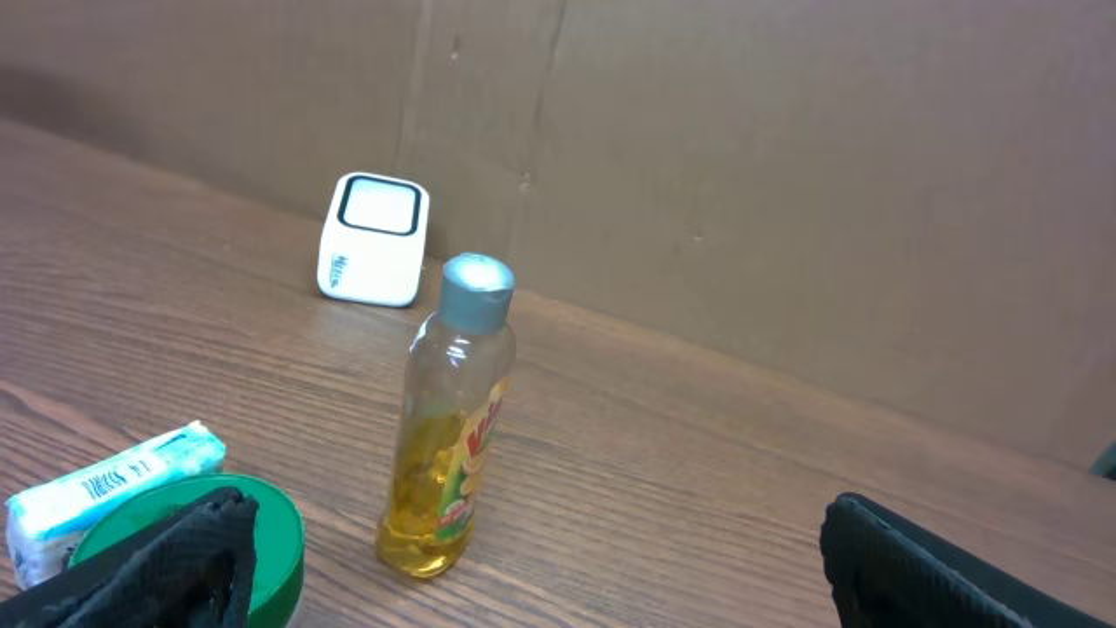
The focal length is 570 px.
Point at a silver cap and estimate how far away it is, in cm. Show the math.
Location: (476, 295)
Edges: (471, 331), (481, 255)
Size in the image = √((481 - 471)² + (331 - 255)²) = 77 px
Physical size ≈ 3.3 cm
Depth = focal length × physical size / size in the image = 570 × 3.3 / 77 = 24.4 cm
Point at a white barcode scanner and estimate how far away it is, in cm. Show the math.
Location: (372, 239)
Edges: (321, 230), (424, 248)
Size in the image = √((424 - 321)² + (248 - 230)²) = 105 px
Physical size ≈ 9.0 cm
Depth = focal length × physical size / size in the image = 570 × 9.0 / 105 = 48.9 cm
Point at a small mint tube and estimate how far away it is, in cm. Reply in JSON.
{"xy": [114, 485], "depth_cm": 23.2}
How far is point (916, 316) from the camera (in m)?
0.573
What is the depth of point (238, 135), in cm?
66.9
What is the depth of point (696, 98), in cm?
54.4
